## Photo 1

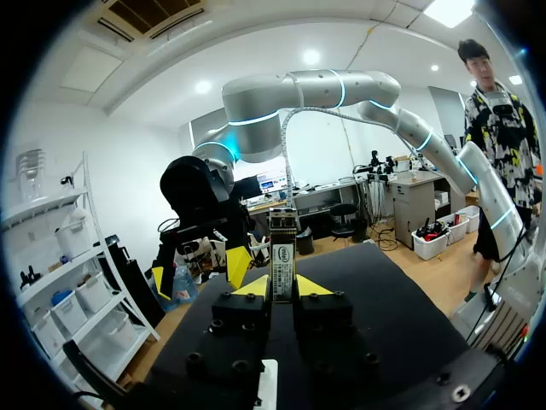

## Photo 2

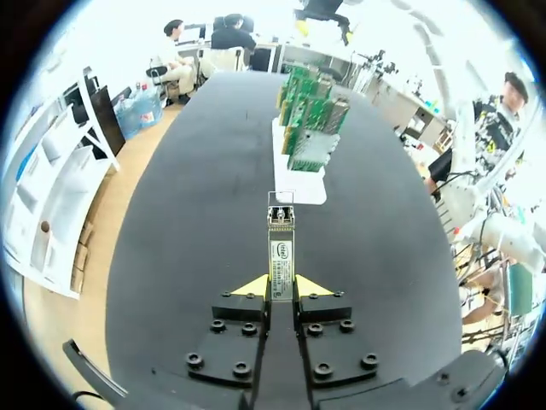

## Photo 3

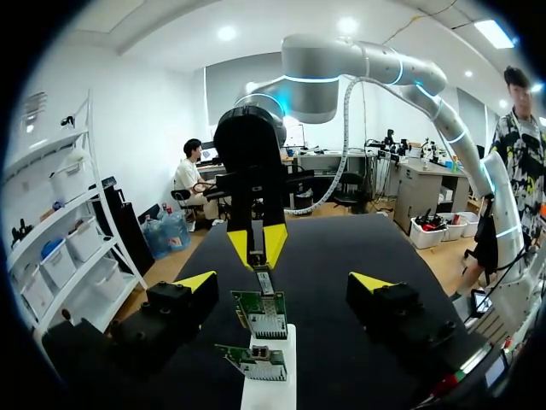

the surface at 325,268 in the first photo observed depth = 0.6m.
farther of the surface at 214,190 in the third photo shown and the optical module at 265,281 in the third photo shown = The surface at 214,190 in the third photo shown.
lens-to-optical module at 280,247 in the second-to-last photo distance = 0.1m.
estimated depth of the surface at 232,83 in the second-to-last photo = 0.5m.
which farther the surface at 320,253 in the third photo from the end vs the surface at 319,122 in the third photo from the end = The surface at 319,122 in the third photo from the end.
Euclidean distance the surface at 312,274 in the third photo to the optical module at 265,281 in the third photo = 0.3m.
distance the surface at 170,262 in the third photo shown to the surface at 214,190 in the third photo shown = 1.9m.
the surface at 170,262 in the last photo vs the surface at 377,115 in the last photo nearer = The surface at 170,262 in the last photo.
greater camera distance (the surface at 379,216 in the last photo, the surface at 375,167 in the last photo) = The surface at 375,167 in the last photo.
